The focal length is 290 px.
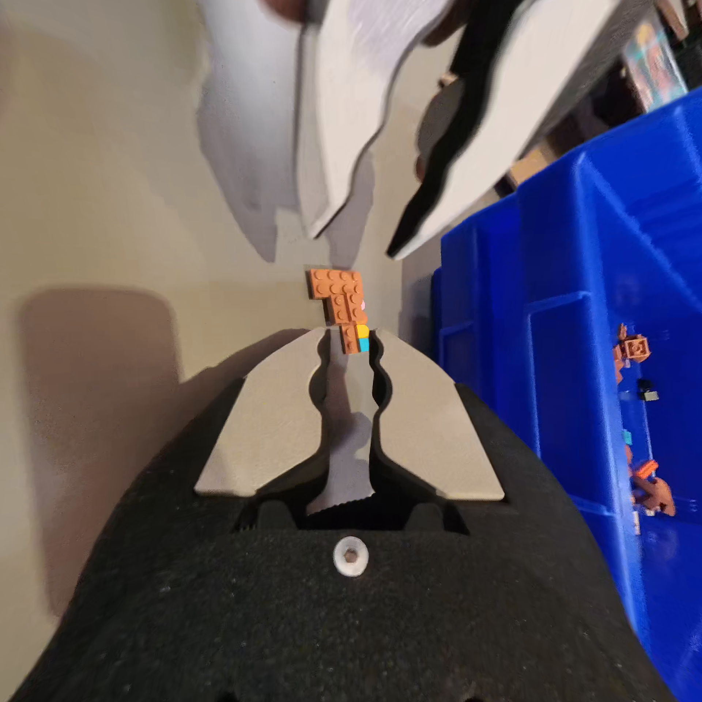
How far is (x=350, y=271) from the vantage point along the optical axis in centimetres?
17.4

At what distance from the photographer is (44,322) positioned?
0.11 meters

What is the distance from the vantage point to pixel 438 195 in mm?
111

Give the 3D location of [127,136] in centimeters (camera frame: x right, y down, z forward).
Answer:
(-10.1, -9.7, 13.3)

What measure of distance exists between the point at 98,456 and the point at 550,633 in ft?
0.47

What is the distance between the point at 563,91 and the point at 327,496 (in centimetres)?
18.8

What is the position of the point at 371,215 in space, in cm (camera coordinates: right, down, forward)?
(1.4, -9.1, 19.7)

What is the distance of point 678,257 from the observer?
18.8 centimetres

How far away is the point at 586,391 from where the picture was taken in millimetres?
108

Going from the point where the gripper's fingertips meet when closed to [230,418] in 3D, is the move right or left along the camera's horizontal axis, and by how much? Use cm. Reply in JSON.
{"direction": "left", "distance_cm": 3.2}

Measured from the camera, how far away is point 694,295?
242 millimetres

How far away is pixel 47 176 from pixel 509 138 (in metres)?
0.18

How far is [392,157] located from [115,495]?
0.825 ft

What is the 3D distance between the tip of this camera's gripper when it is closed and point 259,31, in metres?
0.19

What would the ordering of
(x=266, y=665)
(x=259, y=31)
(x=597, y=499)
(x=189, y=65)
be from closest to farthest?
(x=266, y=665)
(x=597, y=499)
(x=189, y=65)
(x=259, y=31)

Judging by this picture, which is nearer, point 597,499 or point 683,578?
point 597,499

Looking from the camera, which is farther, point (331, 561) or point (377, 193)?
point (377, 193)

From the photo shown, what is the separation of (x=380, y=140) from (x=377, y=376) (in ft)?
0.63

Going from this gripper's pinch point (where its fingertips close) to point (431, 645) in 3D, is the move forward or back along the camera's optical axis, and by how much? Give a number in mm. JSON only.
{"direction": "back", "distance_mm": 103}

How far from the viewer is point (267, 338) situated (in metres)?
0.15

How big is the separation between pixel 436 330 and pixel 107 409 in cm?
18.1

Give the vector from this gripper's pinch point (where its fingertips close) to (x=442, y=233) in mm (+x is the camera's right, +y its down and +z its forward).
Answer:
(71, -83, 84)

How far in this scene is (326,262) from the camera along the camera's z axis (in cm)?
17.5

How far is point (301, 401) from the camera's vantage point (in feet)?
0.28

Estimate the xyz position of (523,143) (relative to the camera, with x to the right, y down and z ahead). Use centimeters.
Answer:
(6.0, -7.3, 10.3)

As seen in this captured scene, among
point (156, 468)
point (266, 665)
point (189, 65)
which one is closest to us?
point (266, 665)

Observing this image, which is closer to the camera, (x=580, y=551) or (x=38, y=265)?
(x=580, y=551)
